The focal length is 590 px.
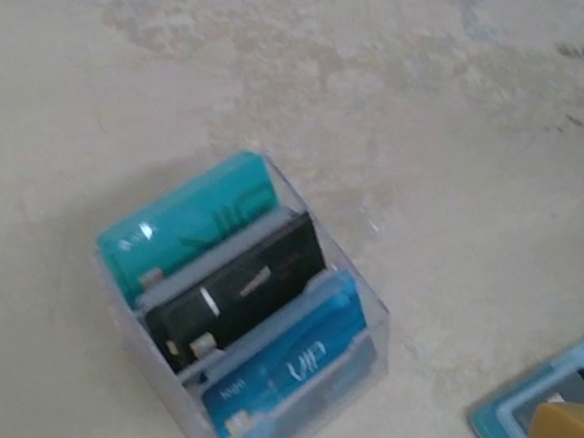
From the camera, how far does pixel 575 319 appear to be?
35.6 cm

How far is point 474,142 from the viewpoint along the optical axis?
1.357 feet

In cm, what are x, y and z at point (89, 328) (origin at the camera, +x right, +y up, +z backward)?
(-10.7, -5.8, -30.1)

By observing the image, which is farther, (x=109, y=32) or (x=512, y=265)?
(x=109, y=32)

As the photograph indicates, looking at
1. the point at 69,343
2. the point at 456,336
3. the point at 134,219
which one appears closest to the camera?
the point at 134,219

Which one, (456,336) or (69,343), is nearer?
(69,343)

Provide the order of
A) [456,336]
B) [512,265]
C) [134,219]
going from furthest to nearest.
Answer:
[512,265], [456,336], [134,219]

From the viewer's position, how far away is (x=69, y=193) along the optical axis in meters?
0.340

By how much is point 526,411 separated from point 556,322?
6.5 cm

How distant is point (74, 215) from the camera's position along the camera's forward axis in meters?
0.333

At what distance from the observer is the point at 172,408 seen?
27.5cm

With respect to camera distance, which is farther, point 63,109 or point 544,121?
point 544,121

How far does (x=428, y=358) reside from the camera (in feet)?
1.073

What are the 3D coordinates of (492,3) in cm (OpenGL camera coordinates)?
(16.2, 17.5, -49.6)

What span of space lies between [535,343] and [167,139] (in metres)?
0.248

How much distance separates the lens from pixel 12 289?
30.4cm

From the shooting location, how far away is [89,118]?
1.218ft

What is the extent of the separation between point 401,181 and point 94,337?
21.2 cm

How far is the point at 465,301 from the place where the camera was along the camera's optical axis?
34.9 centimetres

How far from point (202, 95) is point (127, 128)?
5.7 centimetres

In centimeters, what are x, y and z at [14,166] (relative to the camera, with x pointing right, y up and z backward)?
(-17.0, 3.2, -34.3)

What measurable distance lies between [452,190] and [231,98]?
157 mm

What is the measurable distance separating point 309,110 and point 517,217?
0.150 m
